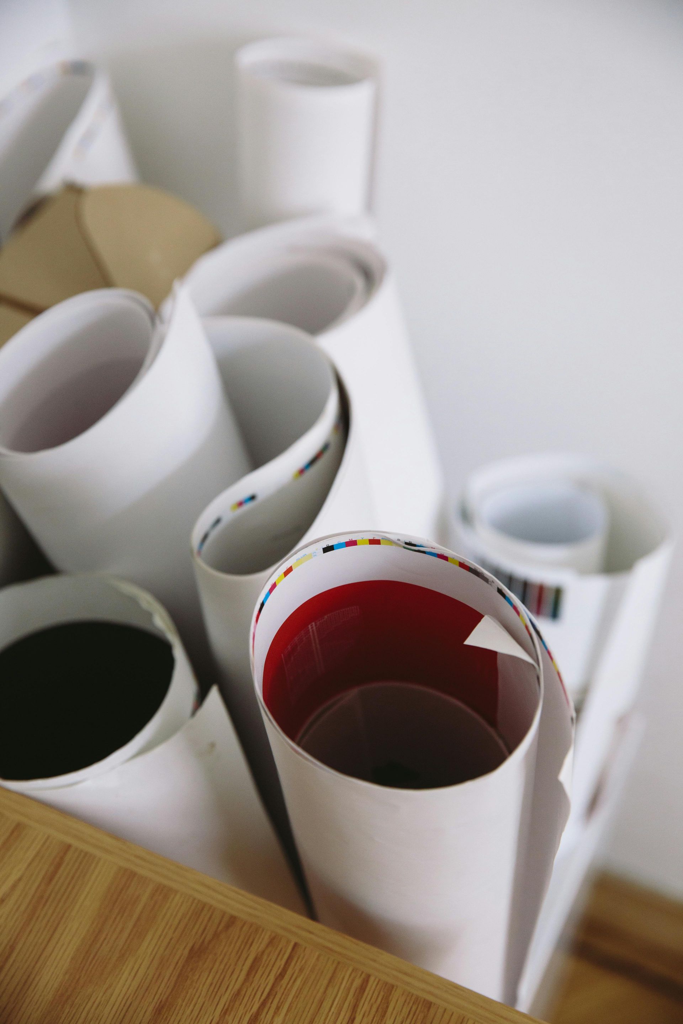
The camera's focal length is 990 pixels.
Between the point at 112,638 and the point at 10,94, the lens is nearest to the point at 112,638.
Looking through the camera, the color registration strip @ 529,592 is about 17.8 inches away.
The camera sees the point at 9,84 at a depth of 17.7 inches.
